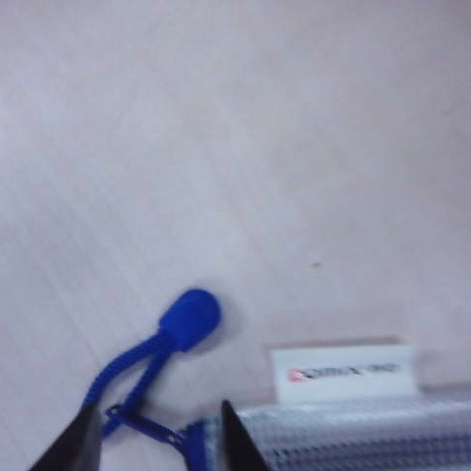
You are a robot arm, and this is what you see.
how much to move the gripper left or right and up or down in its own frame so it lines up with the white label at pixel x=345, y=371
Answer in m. 0.050 to the right / 0.022 down
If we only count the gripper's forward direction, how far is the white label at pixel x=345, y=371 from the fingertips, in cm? 3.1
